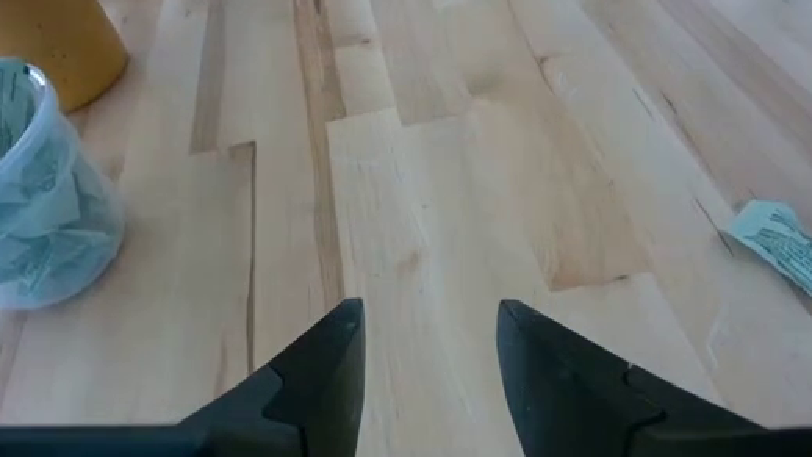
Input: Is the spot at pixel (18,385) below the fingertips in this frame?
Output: yes
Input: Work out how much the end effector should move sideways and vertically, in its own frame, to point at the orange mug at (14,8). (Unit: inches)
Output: left by 9.2in, then up by 3.1in
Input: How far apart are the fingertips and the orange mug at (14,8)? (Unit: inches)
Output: 13.3in
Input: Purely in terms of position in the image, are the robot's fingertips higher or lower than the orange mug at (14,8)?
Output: lower
